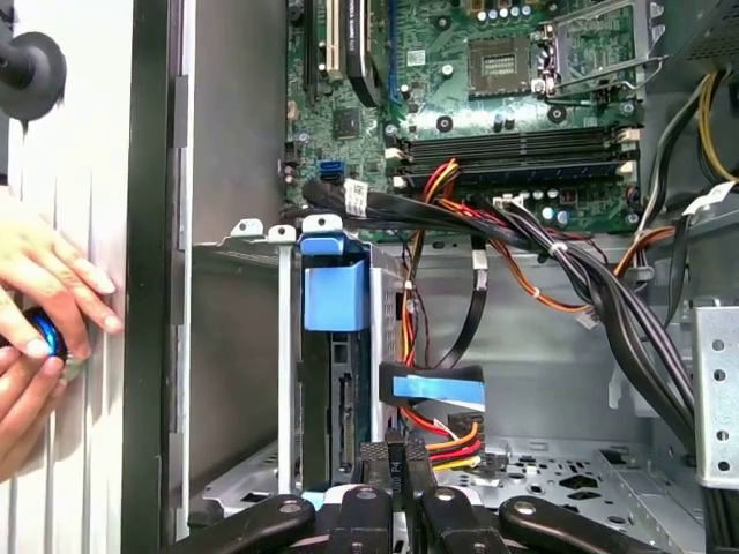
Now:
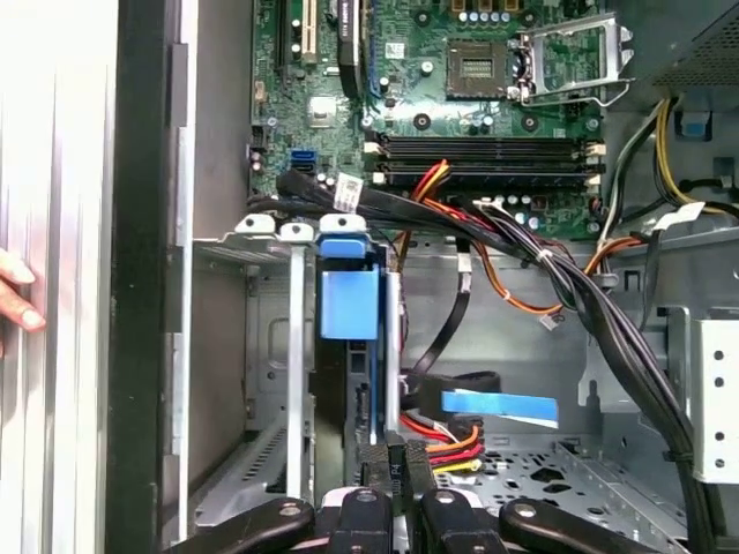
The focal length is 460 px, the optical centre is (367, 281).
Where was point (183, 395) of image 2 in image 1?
[185, 380]
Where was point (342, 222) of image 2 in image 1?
[321, 222]
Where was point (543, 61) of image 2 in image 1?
[568, 50]
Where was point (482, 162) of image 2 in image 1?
[506, 158]
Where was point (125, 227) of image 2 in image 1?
[136, 235]
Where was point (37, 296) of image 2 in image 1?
[116, 303]
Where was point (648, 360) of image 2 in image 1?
[667, 357]
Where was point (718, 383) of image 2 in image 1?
[719, 376]
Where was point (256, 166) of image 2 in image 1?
[289, 179]
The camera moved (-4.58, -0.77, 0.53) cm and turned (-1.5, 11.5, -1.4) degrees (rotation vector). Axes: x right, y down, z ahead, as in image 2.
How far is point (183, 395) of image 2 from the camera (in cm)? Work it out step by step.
Match in image 1: (185, 380)
Lens distortion: small
Without the rotation = (185, 380) rotated by (1.5, -11.5, 1.4) degrees = (66, 371)
Disparity in x = 66 - 183 = -117 px
Pixels from centre = 66 - 367 = -301 px
Depth = (focal length * move right - pixels from centre * move ahead) / disparity = (460 * (-4.58) - (-301) * 0.53) / (-117) = (-2106.8 - (-159.53)) / (-117) = -1947.27 / (-117) = 16.6 cm
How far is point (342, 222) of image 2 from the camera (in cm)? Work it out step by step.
Match in image 1: (321, 222)
Lens distortion: small
Without the rotation = (321, 222) rotated by (1.5, -11.5, 1.4) degrees = (226, 205)
Disparity in x = 226 - 342 = -116 px
Pixels from centre = 226 - 367 = -141 px
Depth = (focal length * move right - pixels from centre * move ahead) / disparity = (460 * (-4.58) - (-141) * 0.53) / (-116) = (-2106.8 - (-74.73)) / (-116) = -2032.07 / (-116) = 17.5 cm
